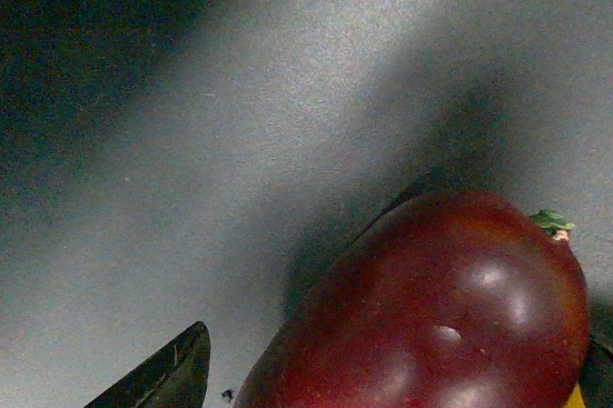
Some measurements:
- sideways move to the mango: 0.5 cm right
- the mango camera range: 8.2 cm
